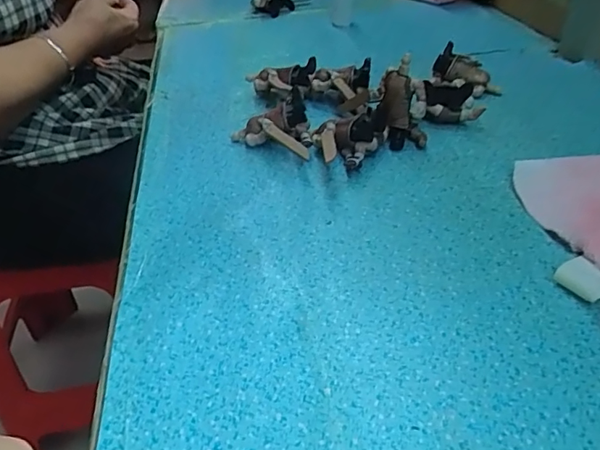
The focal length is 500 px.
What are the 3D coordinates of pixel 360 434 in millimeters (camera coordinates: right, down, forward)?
(24, 84, 201)

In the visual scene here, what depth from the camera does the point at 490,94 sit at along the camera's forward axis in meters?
0.422

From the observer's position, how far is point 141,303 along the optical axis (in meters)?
0.258

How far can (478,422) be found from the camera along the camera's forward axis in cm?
20.1

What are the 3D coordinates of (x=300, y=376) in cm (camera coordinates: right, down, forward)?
(0.0, 6.7, 22.2)

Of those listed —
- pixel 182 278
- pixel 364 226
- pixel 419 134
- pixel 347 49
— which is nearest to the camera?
pixel 182 278

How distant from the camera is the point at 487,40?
1.691ft

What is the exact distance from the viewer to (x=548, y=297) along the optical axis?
250mm

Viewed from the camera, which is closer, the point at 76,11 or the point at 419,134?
the point at 419,134

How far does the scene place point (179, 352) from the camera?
23.6 cm

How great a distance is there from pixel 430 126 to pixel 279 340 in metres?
0.226

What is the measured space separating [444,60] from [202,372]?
0.332m

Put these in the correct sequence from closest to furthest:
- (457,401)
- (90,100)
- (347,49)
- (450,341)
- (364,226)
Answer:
(457,401) < (450,341) < (364,226) < (347,49) < (90,100)

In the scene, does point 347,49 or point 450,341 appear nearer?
point 450,341

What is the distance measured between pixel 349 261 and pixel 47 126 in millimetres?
458

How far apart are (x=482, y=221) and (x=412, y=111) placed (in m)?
0.101

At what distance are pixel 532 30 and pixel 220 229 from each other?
43.1cm

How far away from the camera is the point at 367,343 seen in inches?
9.25

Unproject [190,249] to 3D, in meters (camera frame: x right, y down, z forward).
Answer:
(-0.063, 0.014, 0.289)

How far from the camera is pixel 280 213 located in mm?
313

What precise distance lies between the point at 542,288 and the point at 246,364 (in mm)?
153

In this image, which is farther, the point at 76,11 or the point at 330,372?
the point at 76,11

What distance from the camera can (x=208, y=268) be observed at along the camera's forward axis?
27.3cm
